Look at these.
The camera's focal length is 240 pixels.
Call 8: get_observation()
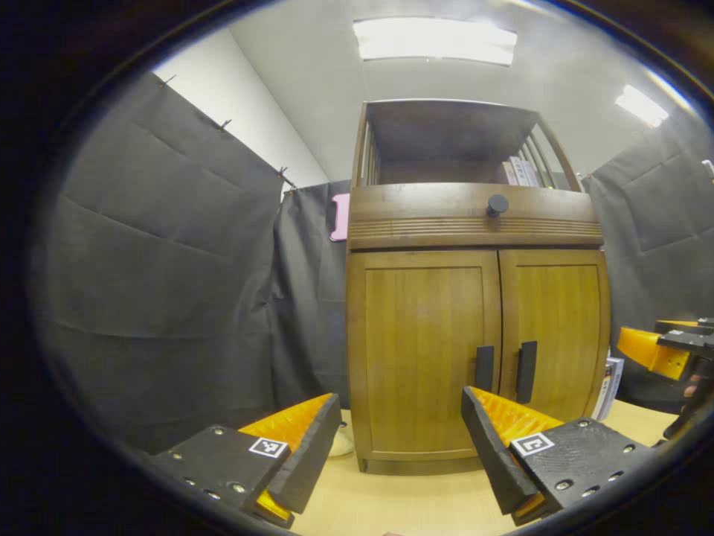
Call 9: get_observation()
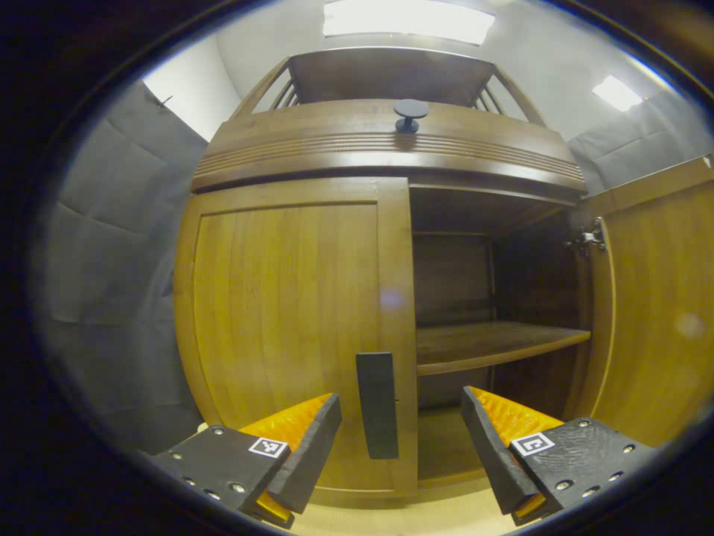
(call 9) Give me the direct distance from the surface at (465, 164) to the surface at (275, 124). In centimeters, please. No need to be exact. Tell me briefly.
Around 19 centimeters, point to point.

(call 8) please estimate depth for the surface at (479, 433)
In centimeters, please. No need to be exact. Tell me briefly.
The surface at (479, 433) sits about 7 centimeters away.

